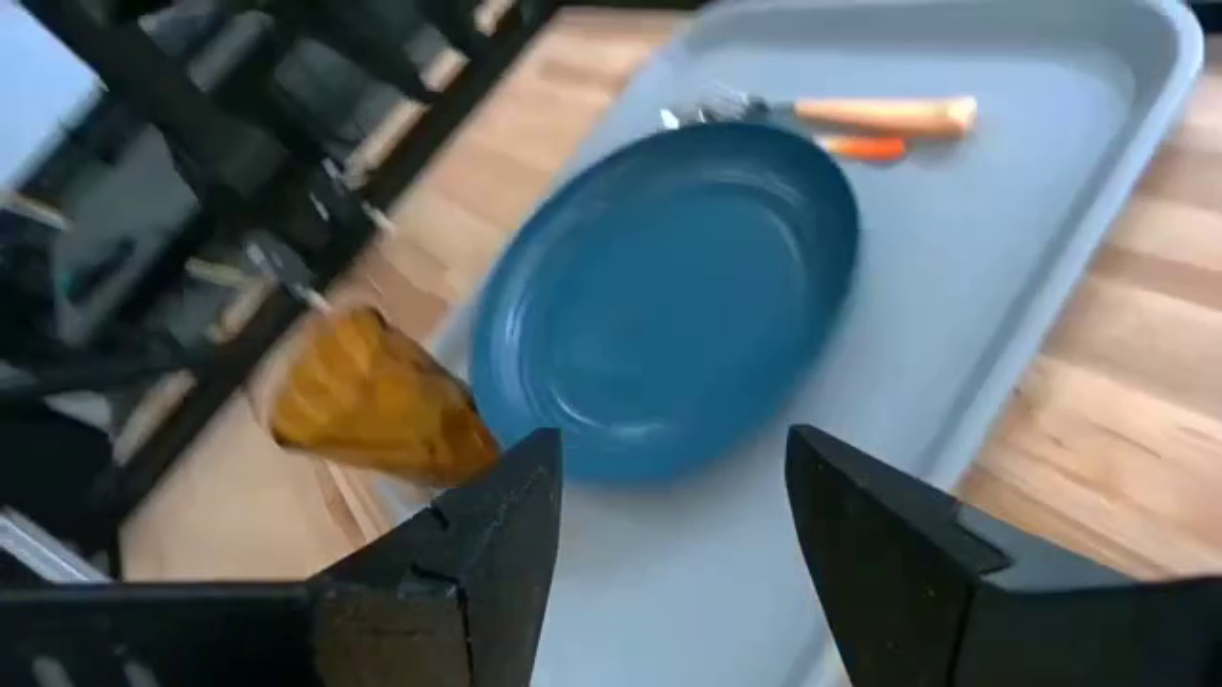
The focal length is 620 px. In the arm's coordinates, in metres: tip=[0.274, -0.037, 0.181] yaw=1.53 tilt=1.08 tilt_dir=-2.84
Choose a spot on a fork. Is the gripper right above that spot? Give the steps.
Fork: pixel (888, 115)
Going straight down, the gripper lands at: (909, 633)
Gap right in the picture ~ 0.061 m (measured parallel to the ground, though from here the point appears left of the landing spot)
Gap up in the picture ~ 0.271 m
Picture right, in the arm's axes = (cos(yaw), sin(yaw)) = (cos(1.53), sin(1.53)) = (0.041, 0.999)
Picture up, in the arm's axes = (-sin(yaw), cos(yaw)) = (-0.999, 0.041)
Move = gap right * picture right + gap up * picture up = 0.061 * (0.041, 0.999) + 0.271 * (-0.999, 0.041) = (-0.268, 0.072) m
New position = tip + move = (0.274, -0.037) + (-0.268, 0.072) = (0.006, 0.035) m
Distance to move = sqrt((-0.268)**2 + 0.072**2) = 0.278 m
Lined up (within 0.02 m)? 0.278 >= 0.02, so no
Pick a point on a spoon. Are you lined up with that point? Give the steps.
Spoon: pixel (863, 145)
Going straight down, the gripper lands at: (909, 633)
Gap right in the picture ~ 0.043 m (measured parallel to the ground, though from here the point appears left of the landing spot)
Gap up in the picture ~ 0.259 m
Picture right, in the arm's axes = (cos(yaw), sin(yaw)) = (cos(1.53), sin(1.53)) = (0.041, 0.999)
Picture up, in the arm's axes = (-sin(yaw), cos(yaw)) = (-0.999, 0.041)
Move = gap right * picture right + gap up * picture up = 0.043 * (0.041, 0.999) + 0.259 * (-0.999, 0.041) = (-0.257, 0.054) m
New position = tip + move = (0.274, -0.037) + (-0.257, 0.054) = (0.017, 0.017) m
Distance to move = sqrt((-0.257)**2 + 0.054**2) = 0.263 m
Lined up (within 0.02 m)? 0.263 >= 0.02, so no
